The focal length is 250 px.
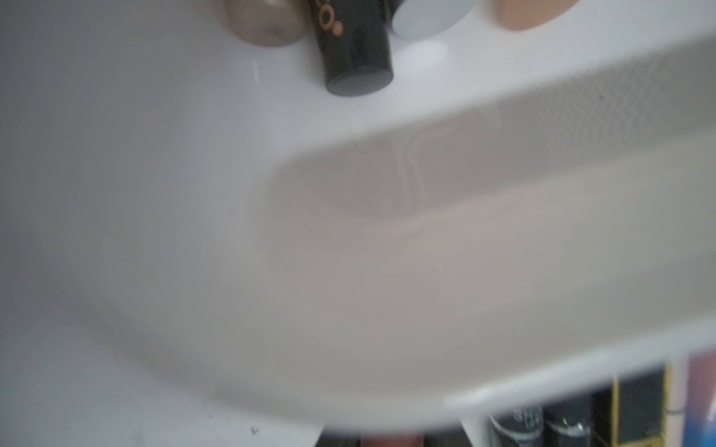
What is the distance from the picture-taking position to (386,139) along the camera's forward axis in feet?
0.285

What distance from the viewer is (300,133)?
0.280 ft

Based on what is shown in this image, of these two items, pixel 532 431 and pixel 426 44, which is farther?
pixel 532 431

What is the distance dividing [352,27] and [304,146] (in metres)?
0.035

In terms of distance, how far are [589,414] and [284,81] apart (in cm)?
16.5

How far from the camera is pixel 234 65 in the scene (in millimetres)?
80

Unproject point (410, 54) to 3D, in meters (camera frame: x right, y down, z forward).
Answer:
(0.010, -0.056, 0.081)

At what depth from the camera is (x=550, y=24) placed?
0.080 meters

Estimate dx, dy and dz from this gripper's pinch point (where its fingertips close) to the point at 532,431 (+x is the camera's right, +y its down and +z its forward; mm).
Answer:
(63, 24, 8)

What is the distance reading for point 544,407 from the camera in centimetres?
10.1

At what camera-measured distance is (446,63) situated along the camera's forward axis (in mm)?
82

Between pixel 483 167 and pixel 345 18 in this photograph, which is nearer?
pixel 345 18

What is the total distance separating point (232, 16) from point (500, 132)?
0.088m

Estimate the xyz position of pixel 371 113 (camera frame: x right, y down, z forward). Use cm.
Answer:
(-0.3, -4.0, 8.5)

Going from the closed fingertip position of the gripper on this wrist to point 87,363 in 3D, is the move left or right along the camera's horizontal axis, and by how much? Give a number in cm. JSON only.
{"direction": "left", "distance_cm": 12.0}

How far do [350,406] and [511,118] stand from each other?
103 millimetres

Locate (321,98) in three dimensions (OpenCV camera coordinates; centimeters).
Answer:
(-1.9, -4.5, 8.3)

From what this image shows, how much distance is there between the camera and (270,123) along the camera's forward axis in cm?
8.4

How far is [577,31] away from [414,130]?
0.058 m

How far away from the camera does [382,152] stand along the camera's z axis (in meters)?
0.088

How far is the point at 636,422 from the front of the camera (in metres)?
0.100

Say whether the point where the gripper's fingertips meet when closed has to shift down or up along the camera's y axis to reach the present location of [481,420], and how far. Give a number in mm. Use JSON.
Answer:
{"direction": "down", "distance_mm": 24}

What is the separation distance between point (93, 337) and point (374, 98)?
13.9 centimetres

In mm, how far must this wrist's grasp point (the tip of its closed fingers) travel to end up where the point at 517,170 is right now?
90

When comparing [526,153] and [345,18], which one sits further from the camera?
[526,153]
